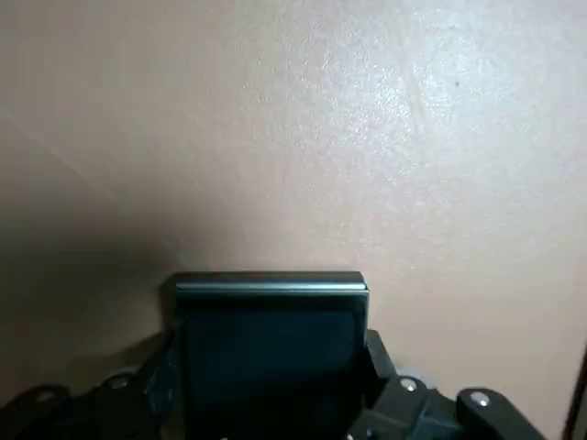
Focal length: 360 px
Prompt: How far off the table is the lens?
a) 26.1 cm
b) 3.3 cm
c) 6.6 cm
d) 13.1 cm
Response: d

